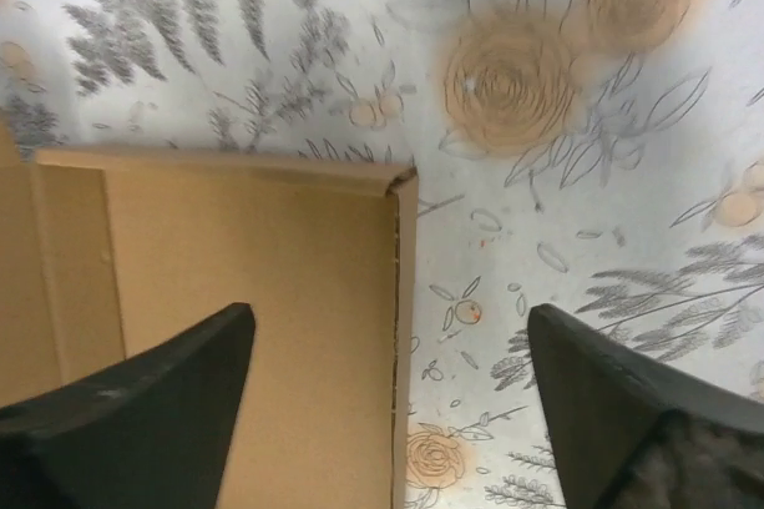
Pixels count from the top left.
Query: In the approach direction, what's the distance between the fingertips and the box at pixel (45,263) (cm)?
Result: 3.9 centimeters
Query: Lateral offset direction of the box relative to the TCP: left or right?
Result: left
